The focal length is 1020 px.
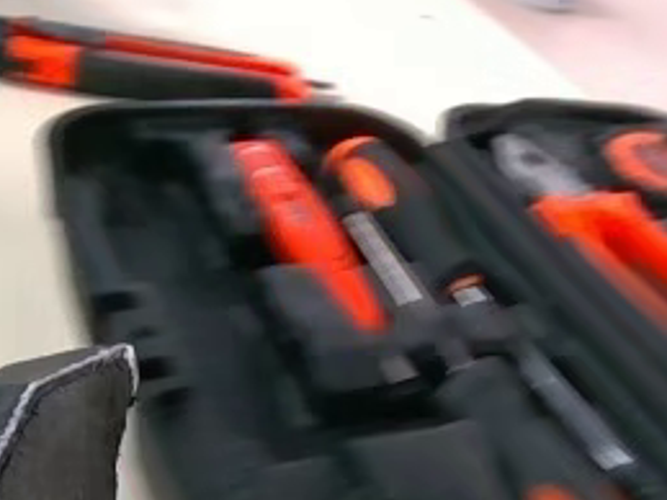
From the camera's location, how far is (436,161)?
0.378m

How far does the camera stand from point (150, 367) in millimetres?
254

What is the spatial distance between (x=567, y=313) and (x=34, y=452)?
0.256 m

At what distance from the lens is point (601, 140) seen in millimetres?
420

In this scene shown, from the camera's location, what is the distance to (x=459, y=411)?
27.0 centimetres

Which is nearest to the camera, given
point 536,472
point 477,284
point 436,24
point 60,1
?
point 536,472

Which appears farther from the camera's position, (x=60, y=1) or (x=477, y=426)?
(x=60, y=1)

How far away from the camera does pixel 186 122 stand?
0.356 meters

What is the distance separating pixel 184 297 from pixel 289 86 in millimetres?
153

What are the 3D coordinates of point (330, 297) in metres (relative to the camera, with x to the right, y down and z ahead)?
(0.000, 0.014, 0.296)

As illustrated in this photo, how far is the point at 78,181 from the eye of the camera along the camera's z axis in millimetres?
318

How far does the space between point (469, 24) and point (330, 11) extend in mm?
89

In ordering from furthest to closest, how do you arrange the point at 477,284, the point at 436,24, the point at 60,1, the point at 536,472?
the point at 436,24 > the point at 60,1 > the point at 477,284 > the point at 536,472

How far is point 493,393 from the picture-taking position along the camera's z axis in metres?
0.274

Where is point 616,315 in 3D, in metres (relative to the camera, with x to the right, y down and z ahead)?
(0.088, 0.020, 0.310)

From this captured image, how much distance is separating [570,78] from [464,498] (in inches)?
14.85

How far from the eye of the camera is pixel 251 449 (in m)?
0.243

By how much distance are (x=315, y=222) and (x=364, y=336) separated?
55 mm

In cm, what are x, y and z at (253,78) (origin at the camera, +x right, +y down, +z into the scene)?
(-3.1, -6.9, 42.6)

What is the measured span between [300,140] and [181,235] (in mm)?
63

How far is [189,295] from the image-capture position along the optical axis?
1.008ft

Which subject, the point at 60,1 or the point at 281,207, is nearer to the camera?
the point at 281,207

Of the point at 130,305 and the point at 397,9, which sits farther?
the point at 397,9
